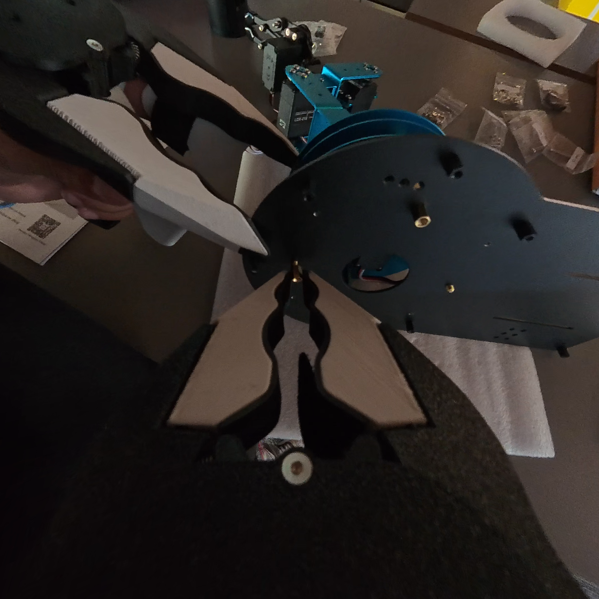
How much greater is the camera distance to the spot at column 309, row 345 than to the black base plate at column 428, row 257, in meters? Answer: approx. 0.076 m
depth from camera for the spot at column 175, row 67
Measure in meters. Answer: approx. 0.141 m
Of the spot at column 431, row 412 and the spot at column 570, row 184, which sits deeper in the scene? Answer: the spot at column 570, row 184
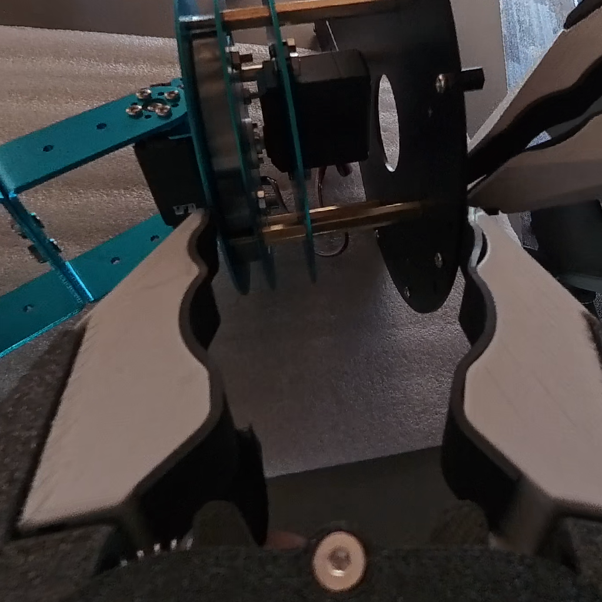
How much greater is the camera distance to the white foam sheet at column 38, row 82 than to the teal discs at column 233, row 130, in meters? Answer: approx. 0.145 m
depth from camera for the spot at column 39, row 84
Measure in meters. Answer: approx. 0.277 m
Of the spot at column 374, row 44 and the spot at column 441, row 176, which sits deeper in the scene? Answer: the spot at column 374, row 44
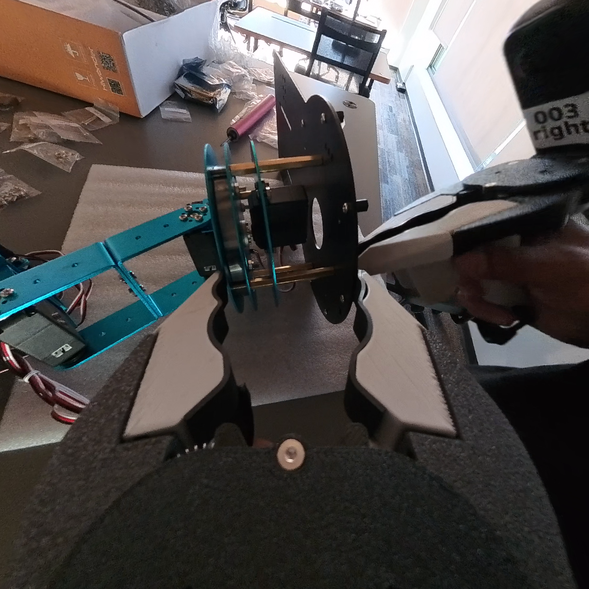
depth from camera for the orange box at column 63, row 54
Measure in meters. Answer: approx. 0.298 m
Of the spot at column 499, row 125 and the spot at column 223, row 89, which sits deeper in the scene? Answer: the spot at column 499, row 125
